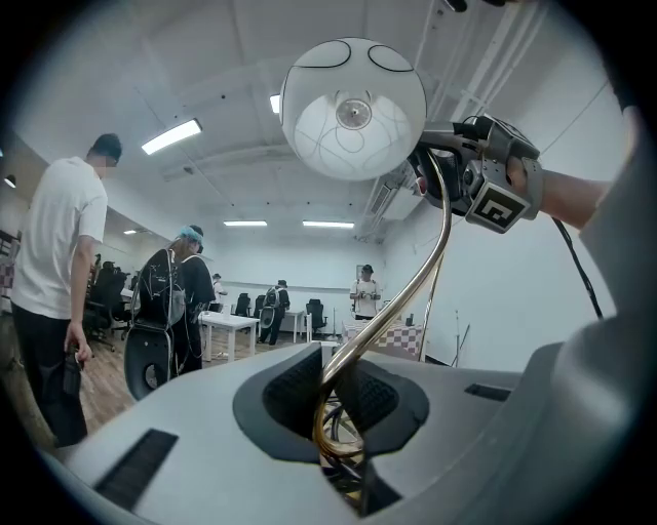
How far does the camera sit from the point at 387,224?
4.234 metres

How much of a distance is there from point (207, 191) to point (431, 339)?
5.809 meters

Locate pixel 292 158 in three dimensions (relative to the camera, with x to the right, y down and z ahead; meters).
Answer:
(-0.635, -1.865, 2.432)

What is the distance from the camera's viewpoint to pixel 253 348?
1.813 metres

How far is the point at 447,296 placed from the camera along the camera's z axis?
2064mm

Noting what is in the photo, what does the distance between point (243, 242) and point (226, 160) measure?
9.734 feet

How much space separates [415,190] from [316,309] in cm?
379.3

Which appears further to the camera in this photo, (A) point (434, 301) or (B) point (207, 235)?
(B) point (207, 235)

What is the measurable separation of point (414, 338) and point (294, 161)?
325.0 cm

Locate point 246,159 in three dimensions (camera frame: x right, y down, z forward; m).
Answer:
(-1.529, -1.959, 2.426)

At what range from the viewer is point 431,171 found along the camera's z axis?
157 mm

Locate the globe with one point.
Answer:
[354,107]

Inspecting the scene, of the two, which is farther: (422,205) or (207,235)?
(207,235)

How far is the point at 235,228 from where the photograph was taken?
4.751m

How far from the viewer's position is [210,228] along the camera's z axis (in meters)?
4.293

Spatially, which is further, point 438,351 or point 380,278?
point 380,278

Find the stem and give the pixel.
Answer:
[407, 289]

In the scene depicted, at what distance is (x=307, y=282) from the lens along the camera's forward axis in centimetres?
471.3

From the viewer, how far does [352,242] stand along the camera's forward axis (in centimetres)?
501.9
